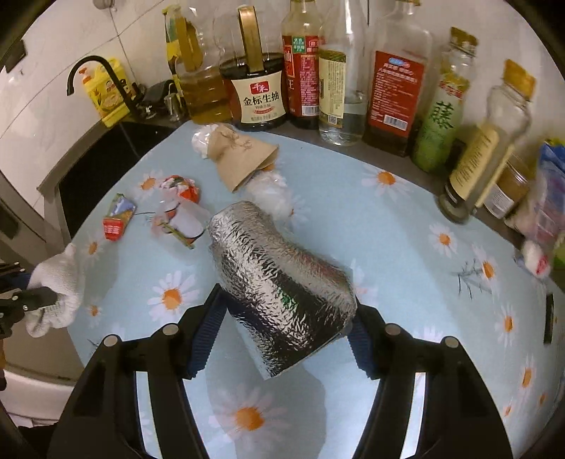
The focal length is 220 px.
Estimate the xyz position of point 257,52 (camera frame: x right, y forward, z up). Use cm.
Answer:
(-2.8, 20.1, 23.1)

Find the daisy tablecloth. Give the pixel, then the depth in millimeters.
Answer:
(388, 219), 208 millimeters

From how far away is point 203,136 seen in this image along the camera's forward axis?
264 millimetres

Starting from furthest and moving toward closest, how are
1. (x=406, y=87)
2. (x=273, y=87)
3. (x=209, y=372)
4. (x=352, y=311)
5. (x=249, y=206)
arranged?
(x=273, y=87), (x=406, y=87), (x=209, y=372), (x=249, y=206), (x=352, y=311)

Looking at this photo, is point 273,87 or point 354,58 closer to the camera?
point 354,58

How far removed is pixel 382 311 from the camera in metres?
0.162

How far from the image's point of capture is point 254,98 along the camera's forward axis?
26.0 cm

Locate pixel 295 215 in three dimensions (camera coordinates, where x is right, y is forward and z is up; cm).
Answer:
(1.6, 22.2, 1.9)

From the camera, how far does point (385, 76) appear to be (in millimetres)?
176

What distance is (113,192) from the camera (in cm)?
28.8

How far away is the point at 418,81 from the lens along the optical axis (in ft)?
0.512

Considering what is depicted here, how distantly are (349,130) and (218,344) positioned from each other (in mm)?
285

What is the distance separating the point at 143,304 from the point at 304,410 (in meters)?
0.183

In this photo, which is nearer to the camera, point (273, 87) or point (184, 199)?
point (184, 199)

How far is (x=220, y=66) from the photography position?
0.244 m

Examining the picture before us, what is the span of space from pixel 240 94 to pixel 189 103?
0.459 feet

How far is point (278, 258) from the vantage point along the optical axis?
0.093 metres

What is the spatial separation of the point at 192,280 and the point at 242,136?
0.526 feet
